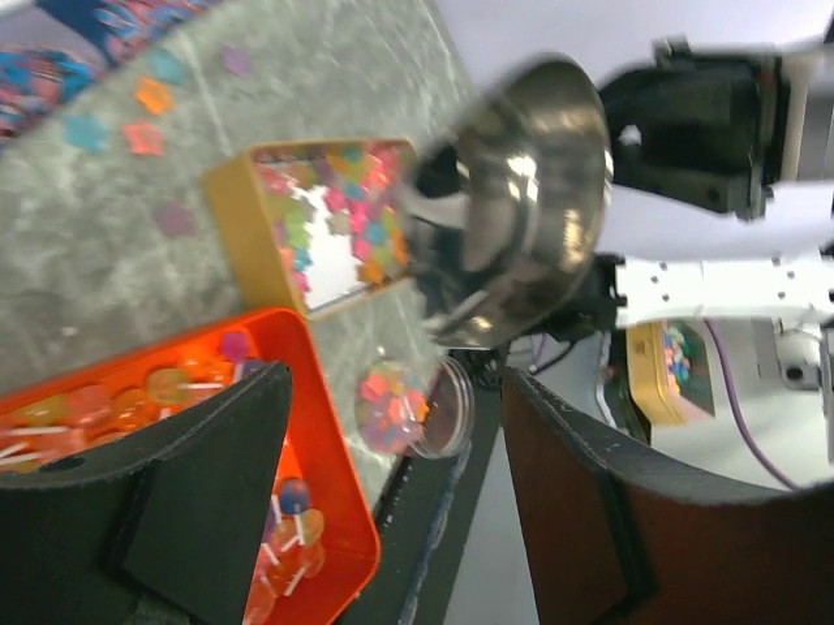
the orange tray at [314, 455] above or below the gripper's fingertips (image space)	below
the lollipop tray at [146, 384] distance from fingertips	0.193 m
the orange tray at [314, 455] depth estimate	0.340 m
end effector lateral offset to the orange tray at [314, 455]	0.062 m to the left
